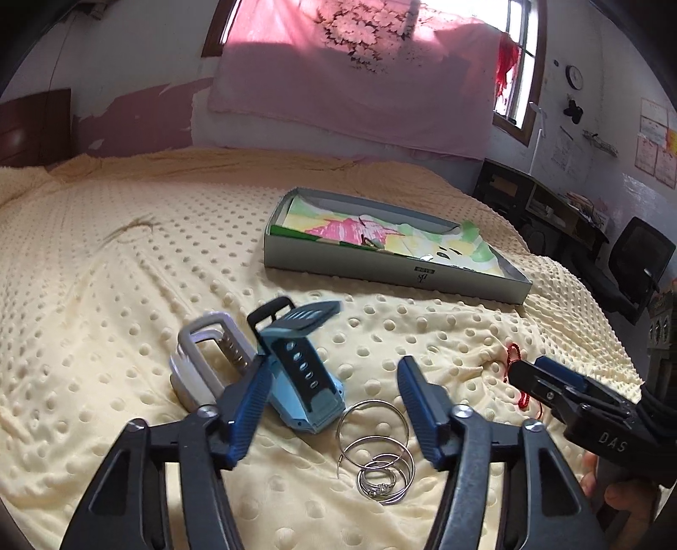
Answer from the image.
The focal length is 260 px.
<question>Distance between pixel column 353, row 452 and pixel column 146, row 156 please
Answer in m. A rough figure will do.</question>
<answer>~1.25 metres</answer>
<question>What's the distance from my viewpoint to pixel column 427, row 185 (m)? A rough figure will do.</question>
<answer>It's about 0.80 metres away.</answer>
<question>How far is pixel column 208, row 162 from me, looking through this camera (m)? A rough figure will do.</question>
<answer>It's about 0.83 metres away.</answer>
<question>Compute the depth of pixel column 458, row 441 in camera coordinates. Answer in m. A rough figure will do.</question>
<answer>0.06 metres from the camera.</answer>
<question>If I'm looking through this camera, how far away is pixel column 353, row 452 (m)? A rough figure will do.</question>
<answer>Roughly 0.13 metres.</answer>
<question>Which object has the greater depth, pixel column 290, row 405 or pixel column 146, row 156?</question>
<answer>Looks like pixel column 146, row 156.</answer>
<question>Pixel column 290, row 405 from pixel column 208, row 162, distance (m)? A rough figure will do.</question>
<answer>My estimate is 1.01 metres.</answer>
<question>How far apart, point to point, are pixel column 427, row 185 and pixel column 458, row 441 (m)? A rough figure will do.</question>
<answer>~0.89 metres</answer>
